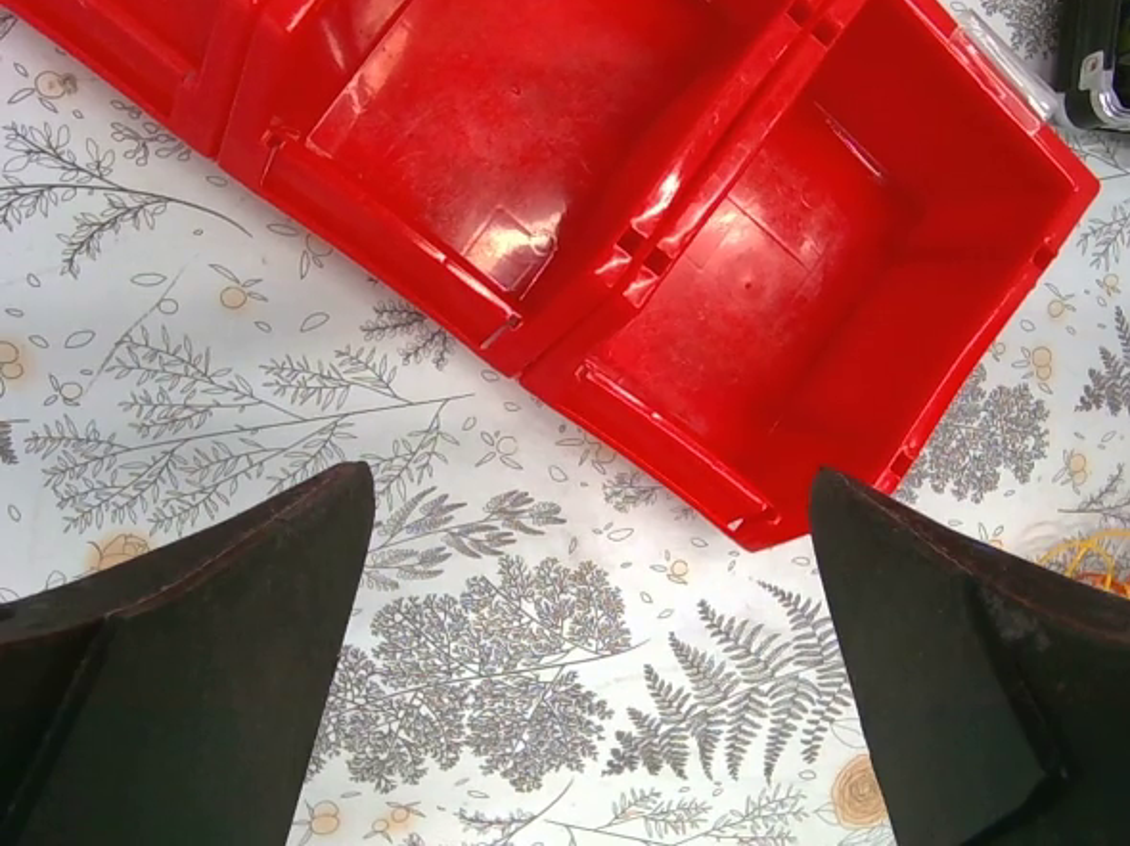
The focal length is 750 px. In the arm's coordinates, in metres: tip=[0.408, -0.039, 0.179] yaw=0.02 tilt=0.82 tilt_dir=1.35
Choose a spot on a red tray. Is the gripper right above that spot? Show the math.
Red tray: at (671, 165)
Where the gripper would land: (496, 404)
Gap right in the image ≈ 0.043 m
Gap up in the image ≈ 0.080 m
Image right, in the arm's axes = (cos(yaw), sin(yaw)) = (cos(0.02), sin(0.02)) = (1.000, 0.020)
Image up, in the arm's axes = (-sin(yaw), cos(yaw)) = (-0.020, 1.000)
Move = gap right × image right + gap up × image up = 0.043 × (1.000, 0.020) + 0.080 × (-0.020, 1.000) = (0.041, 0.081) m
Target = tip + move = (0.408, -0.039) + (0.041, 0.081) = (0.449, 0.042) m
Length of the move = √(0.041² + 0.081²) = 0.091 m
Lined up (within 0.02 m)? 0.091 ≥ 0.02, so no
